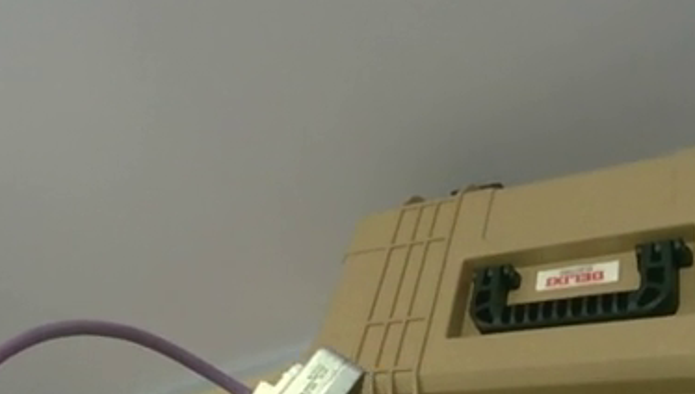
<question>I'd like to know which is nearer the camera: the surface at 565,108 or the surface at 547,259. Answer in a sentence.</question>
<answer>Of the surface at 565,108 and the surface at 547,259, the one in front from the camera's view is the surface at 547,259.</answer>
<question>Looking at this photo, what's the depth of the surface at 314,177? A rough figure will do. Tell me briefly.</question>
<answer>The surface at 314,177 is at a depth of 79 centimetres.</answer>
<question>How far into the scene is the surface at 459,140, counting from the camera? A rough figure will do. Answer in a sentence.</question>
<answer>Seen from the camera, the surface at 459,140 lies at a depth of 75 centimetres.</answer>
